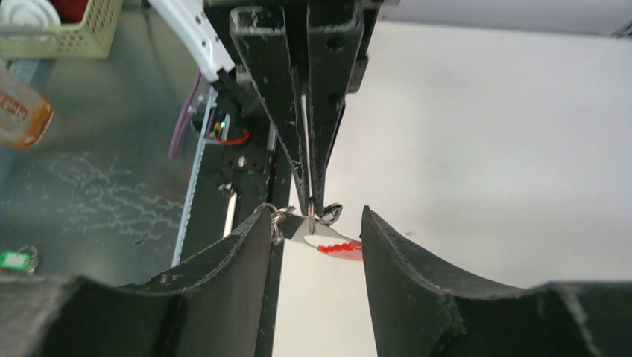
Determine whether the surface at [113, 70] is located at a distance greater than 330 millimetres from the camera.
Yes
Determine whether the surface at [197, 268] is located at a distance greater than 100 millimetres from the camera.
No
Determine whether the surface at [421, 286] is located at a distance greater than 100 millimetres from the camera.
No
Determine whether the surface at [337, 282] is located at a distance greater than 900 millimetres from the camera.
No
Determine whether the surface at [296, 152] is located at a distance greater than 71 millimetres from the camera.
Yes
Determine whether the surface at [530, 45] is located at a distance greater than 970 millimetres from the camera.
No
